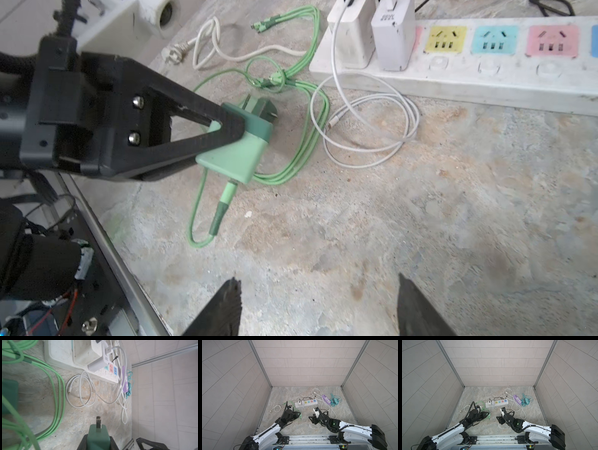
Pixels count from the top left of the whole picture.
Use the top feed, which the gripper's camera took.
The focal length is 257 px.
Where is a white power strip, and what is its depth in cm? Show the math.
Position in the image: (520, 71)
Endpoints: (509, 17), (511, 106)
Apparent size = sqrt((511 - 509)^2 + (106 - 17)^2) = 89 px
Real size: about 8.3 cm
Distance from the camera = focal length * real size / apparent size = 257 * 8.3 / 89 = 24.0 cm
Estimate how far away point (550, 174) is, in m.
0.206
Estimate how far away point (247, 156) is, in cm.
18.5
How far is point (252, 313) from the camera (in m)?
0.238
